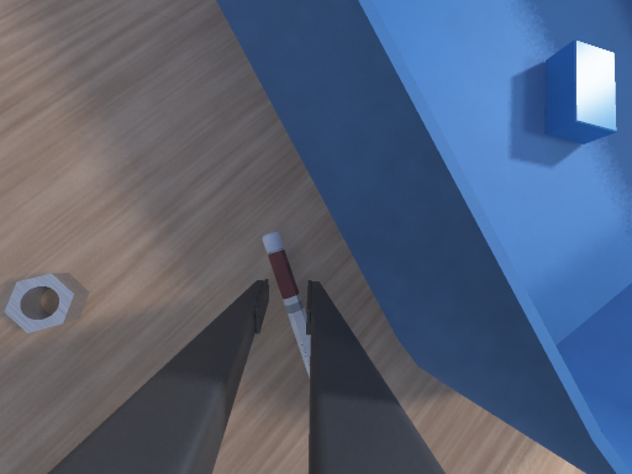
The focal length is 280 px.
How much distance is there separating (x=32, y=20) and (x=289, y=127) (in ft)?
0.391

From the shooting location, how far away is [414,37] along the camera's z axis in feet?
0.517

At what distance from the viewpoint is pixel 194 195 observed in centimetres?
12.8

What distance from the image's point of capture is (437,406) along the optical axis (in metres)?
0.141

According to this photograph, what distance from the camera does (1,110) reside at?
0.380 ft

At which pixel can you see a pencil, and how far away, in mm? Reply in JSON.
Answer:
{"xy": [289, 293], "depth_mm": 124}

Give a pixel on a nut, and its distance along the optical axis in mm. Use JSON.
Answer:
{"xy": [31, 300], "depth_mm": 107}

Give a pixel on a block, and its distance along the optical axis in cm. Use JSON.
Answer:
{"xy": [580, 93], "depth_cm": 15.5}

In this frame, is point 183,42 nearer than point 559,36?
Yes

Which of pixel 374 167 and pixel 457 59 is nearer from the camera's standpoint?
pixel 374 167

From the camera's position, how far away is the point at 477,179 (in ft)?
0.513

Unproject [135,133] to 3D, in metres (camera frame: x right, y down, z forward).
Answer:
(-0.081, -0.046, 0.125)

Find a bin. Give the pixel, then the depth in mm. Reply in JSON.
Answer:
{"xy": [437, 214], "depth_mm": 68}

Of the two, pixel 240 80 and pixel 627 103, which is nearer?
pixel 240 80

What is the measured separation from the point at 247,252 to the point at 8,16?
0.470 ft

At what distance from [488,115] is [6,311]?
0.792 ft

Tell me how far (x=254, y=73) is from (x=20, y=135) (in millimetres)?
103

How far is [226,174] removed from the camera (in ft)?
0.432

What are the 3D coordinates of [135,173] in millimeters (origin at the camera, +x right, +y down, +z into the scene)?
(-80, -28, 124)

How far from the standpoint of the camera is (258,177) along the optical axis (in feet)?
0.442

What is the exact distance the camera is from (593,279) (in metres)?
0.166
